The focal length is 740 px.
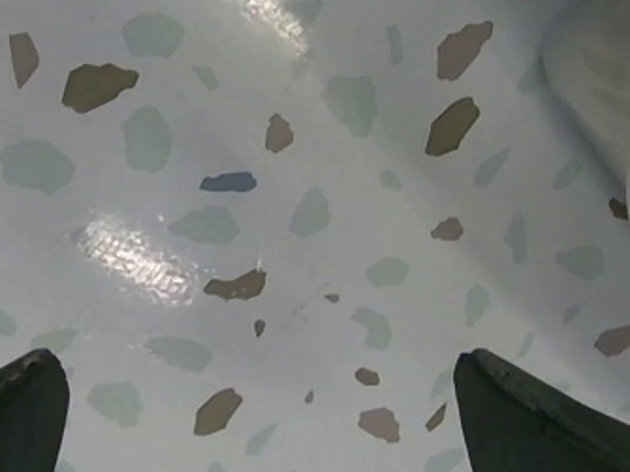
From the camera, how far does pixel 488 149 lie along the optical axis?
0.781ft

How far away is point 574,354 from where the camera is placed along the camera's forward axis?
282 millimetres

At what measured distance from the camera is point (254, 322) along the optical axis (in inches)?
9.35

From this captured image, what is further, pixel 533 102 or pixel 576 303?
pixel 576 303

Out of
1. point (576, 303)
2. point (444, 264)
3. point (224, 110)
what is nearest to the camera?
point (224, 110)

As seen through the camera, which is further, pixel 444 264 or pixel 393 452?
pixel 393 452

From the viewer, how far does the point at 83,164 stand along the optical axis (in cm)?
20.3

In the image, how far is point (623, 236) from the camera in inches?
10.53

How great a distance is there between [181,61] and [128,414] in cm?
11.5

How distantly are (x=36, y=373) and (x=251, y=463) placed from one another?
0.478 feet

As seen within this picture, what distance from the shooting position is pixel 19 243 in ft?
0.673

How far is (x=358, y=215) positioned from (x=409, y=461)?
4.14 inches

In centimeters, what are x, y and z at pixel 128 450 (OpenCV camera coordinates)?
(-6.3, 7.2, 24.2)

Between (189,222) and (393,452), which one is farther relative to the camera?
(393,452)

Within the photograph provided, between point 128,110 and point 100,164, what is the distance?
1.7 cm

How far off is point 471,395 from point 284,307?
0.338 feet

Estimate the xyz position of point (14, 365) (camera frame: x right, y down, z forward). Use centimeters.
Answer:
(-5.3, 2.3, 12.6)

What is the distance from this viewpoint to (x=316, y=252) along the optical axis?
234 mm

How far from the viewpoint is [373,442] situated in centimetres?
27.1

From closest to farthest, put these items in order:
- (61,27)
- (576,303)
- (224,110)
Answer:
1. (61,27)
2. (224,110)
3. (576,303)

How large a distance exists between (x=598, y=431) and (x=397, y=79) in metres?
0.141

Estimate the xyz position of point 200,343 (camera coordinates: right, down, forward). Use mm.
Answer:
(-37, 34, 235)

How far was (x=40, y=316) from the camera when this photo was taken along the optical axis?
215 millimetres
